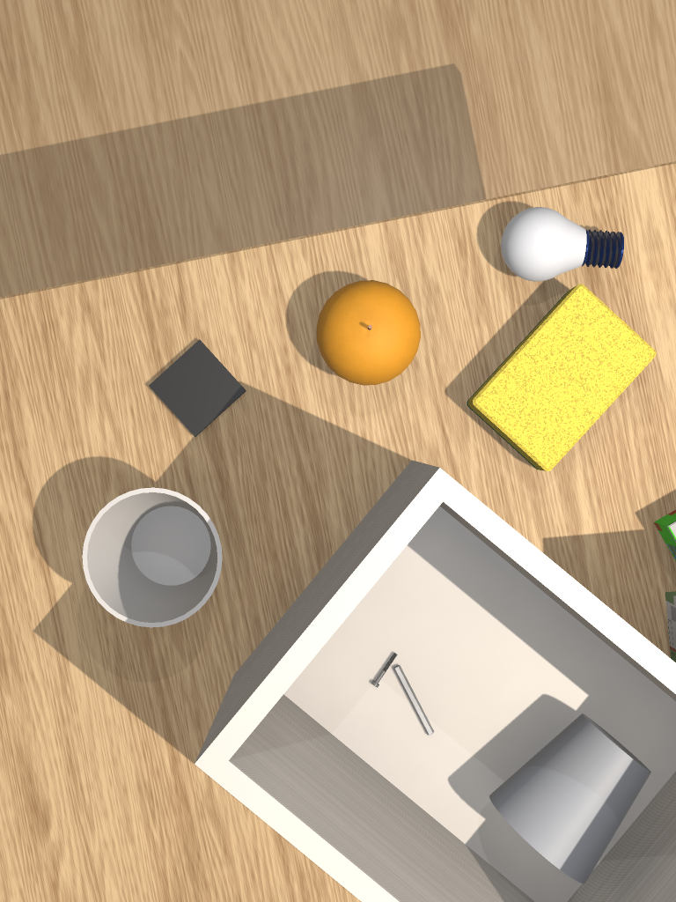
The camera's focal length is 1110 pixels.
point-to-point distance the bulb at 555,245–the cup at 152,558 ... 14 in
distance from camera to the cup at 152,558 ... 31 in
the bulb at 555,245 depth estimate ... 29 in
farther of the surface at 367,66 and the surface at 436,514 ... the surface at 367,66
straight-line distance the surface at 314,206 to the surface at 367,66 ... 9 in
